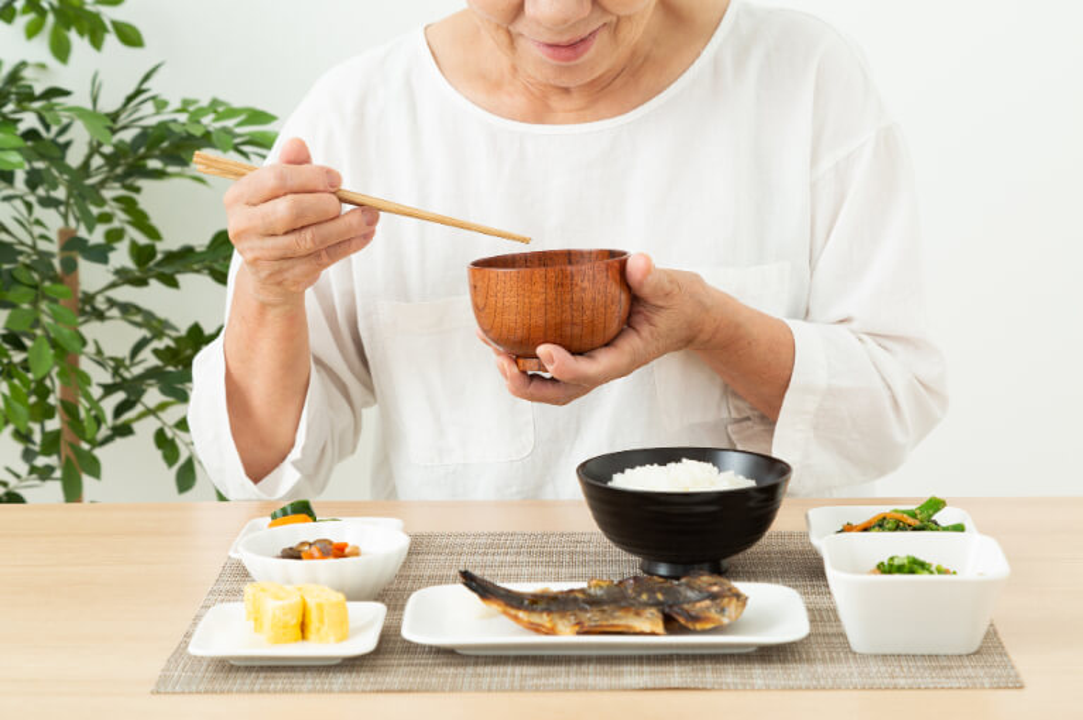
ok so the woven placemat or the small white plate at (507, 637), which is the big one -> the woven placemat
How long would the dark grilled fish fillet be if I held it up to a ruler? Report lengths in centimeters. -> about 15.0 cm
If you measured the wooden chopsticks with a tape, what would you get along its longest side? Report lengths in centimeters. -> about 22.3 cm
